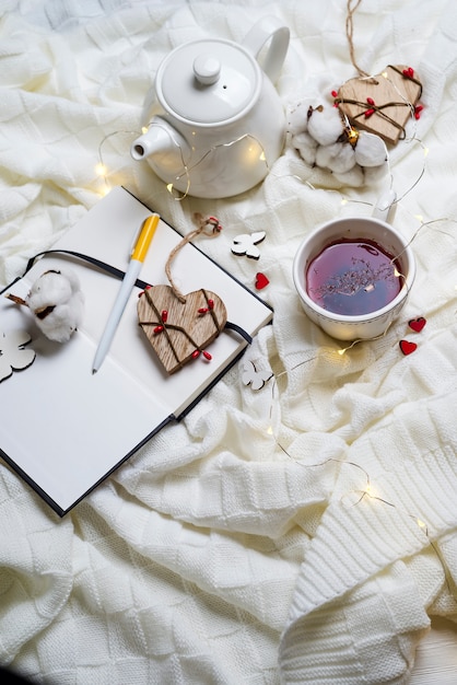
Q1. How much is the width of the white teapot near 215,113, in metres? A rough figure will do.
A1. 0.15 m, roughly.

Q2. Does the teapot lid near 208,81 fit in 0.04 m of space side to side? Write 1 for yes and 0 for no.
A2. 0

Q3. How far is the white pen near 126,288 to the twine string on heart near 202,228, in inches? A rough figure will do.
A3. The distance is about 3 in.

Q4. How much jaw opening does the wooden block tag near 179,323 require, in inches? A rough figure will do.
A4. Probably around 3 in.

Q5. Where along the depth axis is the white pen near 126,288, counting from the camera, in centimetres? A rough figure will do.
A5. 94 cm from the camera.

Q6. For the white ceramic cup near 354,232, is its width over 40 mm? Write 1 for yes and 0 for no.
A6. 1

